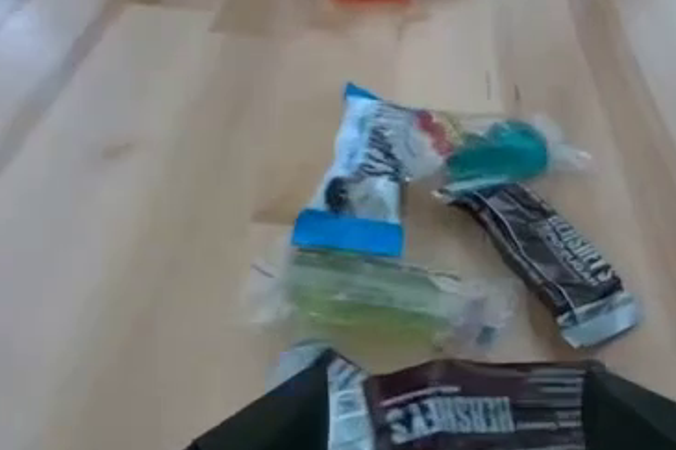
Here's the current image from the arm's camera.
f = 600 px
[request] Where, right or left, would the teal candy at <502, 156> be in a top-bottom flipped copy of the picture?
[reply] right
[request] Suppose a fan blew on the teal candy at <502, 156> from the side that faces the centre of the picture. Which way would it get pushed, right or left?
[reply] right
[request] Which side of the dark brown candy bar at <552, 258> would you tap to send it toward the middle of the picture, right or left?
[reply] right
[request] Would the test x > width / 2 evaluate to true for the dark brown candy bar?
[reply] yes
